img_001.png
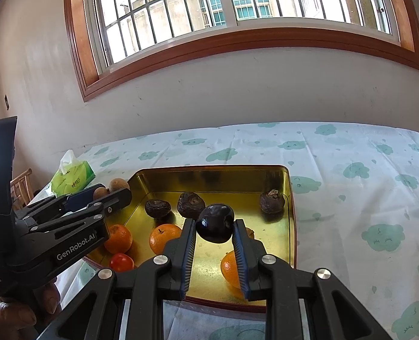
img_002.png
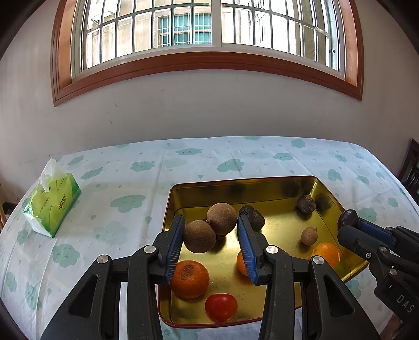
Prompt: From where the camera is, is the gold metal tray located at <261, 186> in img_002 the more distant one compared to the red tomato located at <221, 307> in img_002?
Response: yes

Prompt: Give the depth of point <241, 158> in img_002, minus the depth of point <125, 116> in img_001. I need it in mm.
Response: -367 mm

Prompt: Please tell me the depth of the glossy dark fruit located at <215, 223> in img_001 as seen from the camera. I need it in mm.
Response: 115 mm

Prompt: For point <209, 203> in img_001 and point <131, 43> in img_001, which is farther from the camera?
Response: point <131, 43> in img_001

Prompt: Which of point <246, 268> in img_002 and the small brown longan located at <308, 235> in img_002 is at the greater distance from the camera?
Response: the small brown longan located at <308, 235> in img_002

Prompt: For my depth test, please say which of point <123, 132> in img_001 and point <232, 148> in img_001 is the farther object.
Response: point <123, 132> in img_001

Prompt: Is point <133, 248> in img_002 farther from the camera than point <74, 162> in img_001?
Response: no

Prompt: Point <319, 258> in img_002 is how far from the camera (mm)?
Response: 64 mm

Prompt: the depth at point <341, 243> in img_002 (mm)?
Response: 99 mm

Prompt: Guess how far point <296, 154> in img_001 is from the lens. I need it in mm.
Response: 335 mm

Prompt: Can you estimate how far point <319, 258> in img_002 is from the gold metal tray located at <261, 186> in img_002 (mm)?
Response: 178 mm

